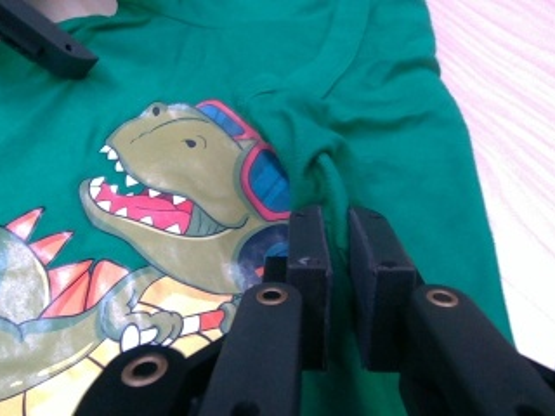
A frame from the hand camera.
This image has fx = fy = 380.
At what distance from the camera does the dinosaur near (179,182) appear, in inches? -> Approx. 6.4 in.
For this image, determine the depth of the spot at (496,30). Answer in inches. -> Approx. 8.6 in.
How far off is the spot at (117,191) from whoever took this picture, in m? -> Approx. 0.160 m.
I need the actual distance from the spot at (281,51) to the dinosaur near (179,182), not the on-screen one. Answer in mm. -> Approx. 92 mm.
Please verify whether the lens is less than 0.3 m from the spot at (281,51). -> Yes.
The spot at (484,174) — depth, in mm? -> Approx. 170 mm.
